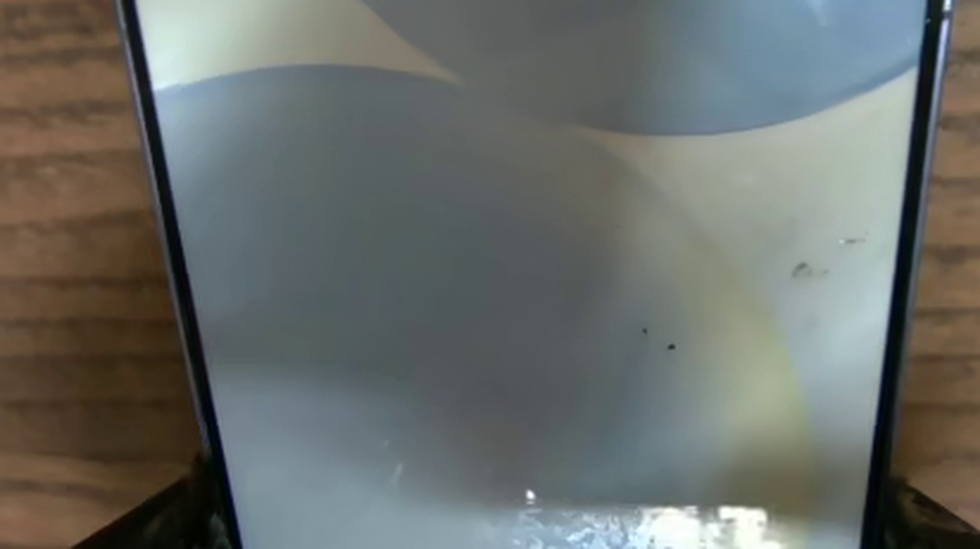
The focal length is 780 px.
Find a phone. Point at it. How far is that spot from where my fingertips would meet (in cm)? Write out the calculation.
Where the fingertips would meet: pixel (555, 519), depth ~ 9.5 cm
Phone: pixel (538, 101), depth ~ 7.0 cm
Ahead = object depth - fingertip depth = 7.0 - 9.5 = -2.5 cm
Right of the fingertips ~ -0.1 cm
Down from the fingertips ~ -4.7 cm
Total distance = sqrt(ahead**2 + right**2 + down**2) = sqrt((-2.5)**2 + (-0.1)**2 + (-4.7)**2) = 5.3 cm
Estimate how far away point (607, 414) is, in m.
0.08
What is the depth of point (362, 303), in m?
0.08
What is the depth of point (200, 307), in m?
0.08
